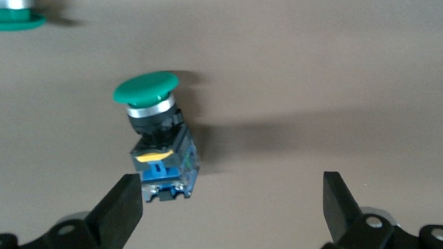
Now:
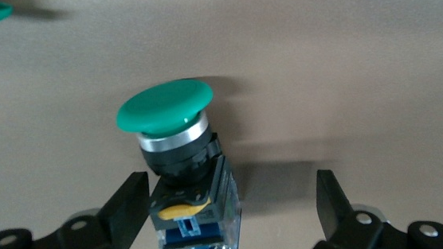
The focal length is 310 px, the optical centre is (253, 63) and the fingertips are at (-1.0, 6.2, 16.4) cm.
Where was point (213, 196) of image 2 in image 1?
[175, 148]
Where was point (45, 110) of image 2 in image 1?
[60, 88]
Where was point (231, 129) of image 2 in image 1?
[193, 108]
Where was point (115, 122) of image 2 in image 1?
[111, 96]
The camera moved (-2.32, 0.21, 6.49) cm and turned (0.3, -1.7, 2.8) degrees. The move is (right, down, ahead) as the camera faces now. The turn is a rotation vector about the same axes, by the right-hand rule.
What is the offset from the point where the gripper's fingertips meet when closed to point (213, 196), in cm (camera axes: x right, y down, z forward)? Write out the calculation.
Same point in image 1: (175, 148)
Lens distortion: small
With the camera's turn undone = (175, 148) rotated by (-0.3, 1.7, -2.8) degrees = (189, 153)
Parallax in y = 153 - 196 = -43 px
Pixels from centre = 153 - 63 = 90 px
Depth = (focal length * move down - pixels from centre * move ahead) / parallax = (310 * 0.21 - 90 * 6.49) / (-43) = (65.1 - 584.1) / (-43) = -519 / (-43) = 12.1 cm
Right of the camera = (x - centre x) * depth / focal length = (213 - 253) * 12.1 / 310 = -1.6 cm
Down from the camera = (y - centre y) * depth / focal length = (196 - 63) * 12.1 / 310 = 5.2 cm
Offset = (right, down, depth) - fingertips = (-1.6, 5.2, 12.1) - (-1.0, 6.2, 16.4) = (-0.6, -1.0, -4.3) cm
Would closing now pinch that exact spot? maybe
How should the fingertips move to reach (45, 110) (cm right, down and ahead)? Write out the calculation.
Same point in image 1: (60, 88)
Lens distortion: small
With the camera's turn undone = (60, 88) rotated by (-0.3, 1.7, -2.8) degrees = (74, 98)
Parallax in x = 74 - 45 = 29 px
Pixels from centre = 74 - 253 = -179 px
Depth = (focal length * move right - pixels from centre * move ahead) / parallax = (310 * (-2.32) - (-179) * 6.49) / 29 = (-719.2 - (-1161.71)) / 29 = 442.51 / 29 = 15.3 cm
Right of the camera ≈ -10.5 cm
Down from the camera ≈ 2.3 cm
Offset = (right, down, depth) - fingertips = (-10.5, 2.3, 15.3) - (-1.0, 6.2, 16.4) = (-9.5, -3.9, -1.1) cm
Would closing now pinch that exact spot? no
